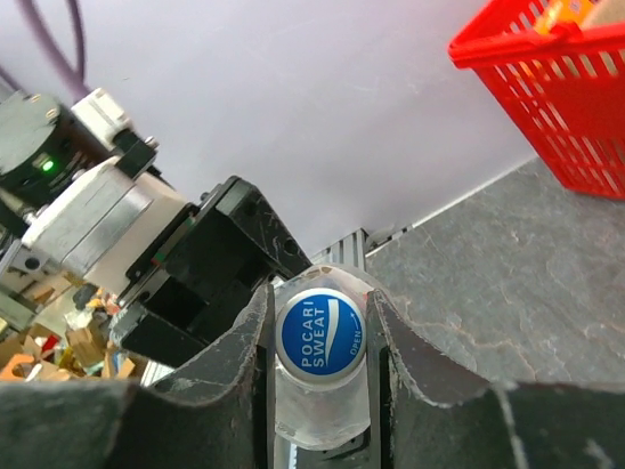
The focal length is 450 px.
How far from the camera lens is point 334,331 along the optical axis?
0.105 metres

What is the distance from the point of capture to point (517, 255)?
1.747 feet

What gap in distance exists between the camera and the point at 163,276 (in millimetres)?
229

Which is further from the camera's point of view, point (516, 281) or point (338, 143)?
point (338, 143)

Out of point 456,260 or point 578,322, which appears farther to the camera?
point 456,260

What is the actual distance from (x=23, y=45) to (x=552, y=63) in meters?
0.693

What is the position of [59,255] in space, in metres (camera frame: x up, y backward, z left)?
(-0.008, -0.171, 0.095)

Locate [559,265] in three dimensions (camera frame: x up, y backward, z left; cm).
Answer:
(-3.4, -48.4, -27.6)

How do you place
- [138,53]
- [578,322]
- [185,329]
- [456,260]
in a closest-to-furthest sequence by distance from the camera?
[185,329], [578,322], [456,260], [138,53]

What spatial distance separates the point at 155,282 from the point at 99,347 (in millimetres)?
3137

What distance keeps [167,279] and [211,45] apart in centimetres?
51.2

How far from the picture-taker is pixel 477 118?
2.231 ft

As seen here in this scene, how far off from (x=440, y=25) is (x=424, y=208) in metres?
0.297

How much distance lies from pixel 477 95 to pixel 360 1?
21.7 centimetres

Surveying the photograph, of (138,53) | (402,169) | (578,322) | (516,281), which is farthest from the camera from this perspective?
(402,169)

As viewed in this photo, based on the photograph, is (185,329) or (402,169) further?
(402,169)

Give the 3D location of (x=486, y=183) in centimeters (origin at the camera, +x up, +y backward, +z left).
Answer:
(8.5, -73.4, -29.1)

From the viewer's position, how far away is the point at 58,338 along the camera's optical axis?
12.597 feet

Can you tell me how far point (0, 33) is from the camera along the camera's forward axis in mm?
653

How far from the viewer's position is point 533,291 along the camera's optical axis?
0.483 m

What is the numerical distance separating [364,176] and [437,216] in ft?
0.465

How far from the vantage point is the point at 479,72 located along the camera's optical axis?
0.461 meters

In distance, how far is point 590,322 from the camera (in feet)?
1.366
